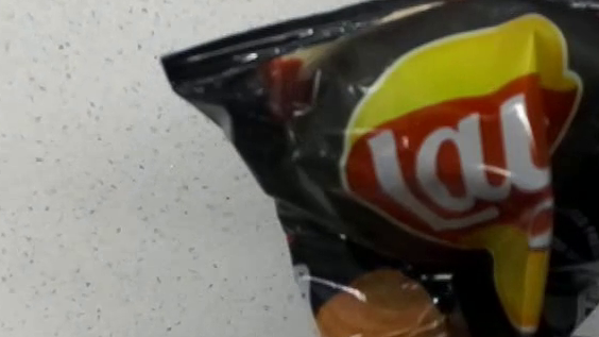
From the look of it, the packet at pixel (448, 154) is 133 millimeters from the camera.
The distance from point (507, 216) to point (209, 247) is 307 millimeters.
In camera coordinates, point (209, 247) has a depth of 427 millimeters.
